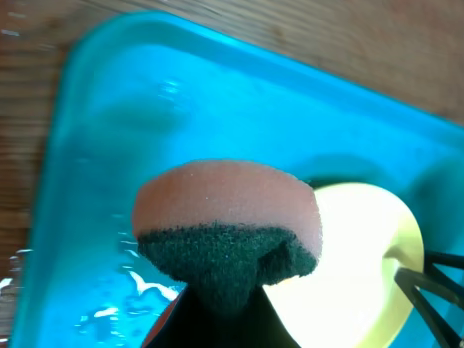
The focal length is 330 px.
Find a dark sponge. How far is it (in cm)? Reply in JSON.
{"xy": [229, 258], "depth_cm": 6.7}
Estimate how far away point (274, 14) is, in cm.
20.9
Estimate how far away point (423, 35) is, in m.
0.251
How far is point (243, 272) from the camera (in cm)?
6.8
